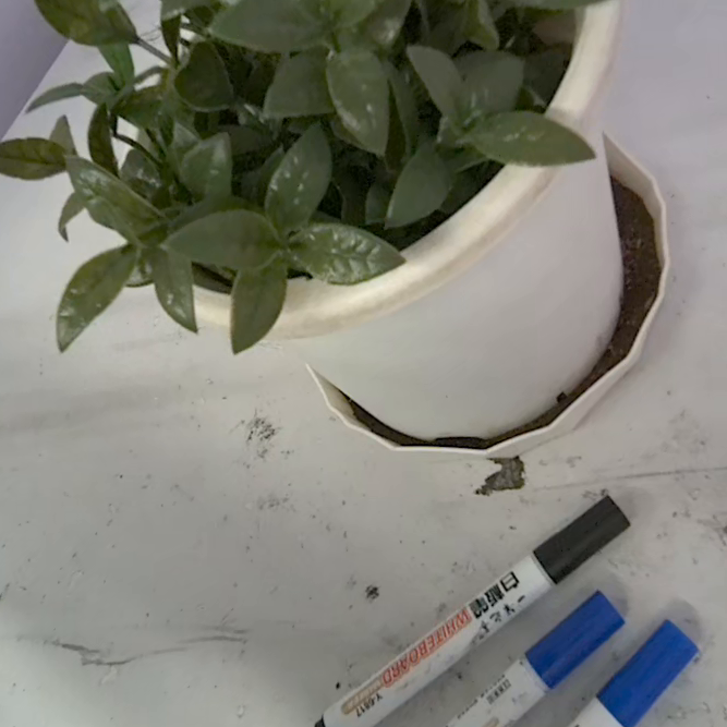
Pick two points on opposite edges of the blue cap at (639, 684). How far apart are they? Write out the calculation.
True size ≈ 3.4 cm
Endpoints: (612, 715), (684, 634)
Size in the image = √((684 - 612)² + (715 - 634)²) = 108 px
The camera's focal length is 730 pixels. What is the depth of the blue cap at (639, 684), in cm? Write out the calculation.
Distance from the camera = focal length × true size / size in the image = 730 × 3.4 / 108 = 23.0 cm
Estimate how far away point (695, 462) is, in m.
0.27
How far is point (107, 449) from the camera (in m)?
0.41
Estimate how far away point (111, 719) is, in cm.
33.4
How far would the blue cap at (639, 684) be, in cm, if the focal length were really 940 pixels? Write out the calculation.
Distance from the camera = focal length × true size / size in the image = 940 × 3.4 / 108 = 29.6 cm
